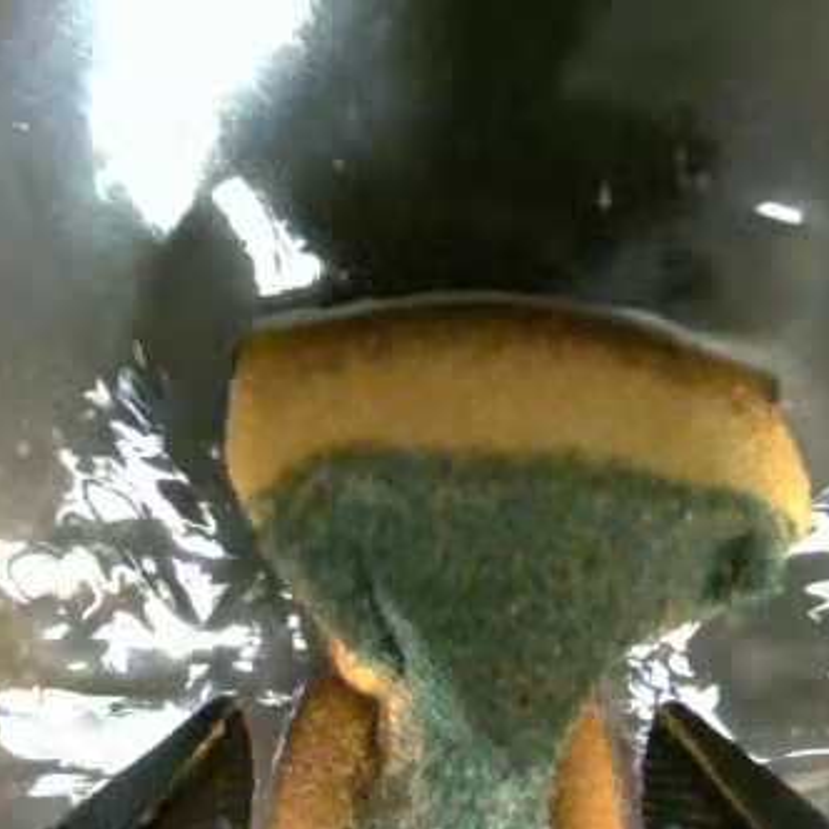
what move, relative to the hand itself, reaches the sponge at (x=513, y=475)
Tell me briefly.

6 mm right, 42 mm up and 13 mm back in the hand's frame.

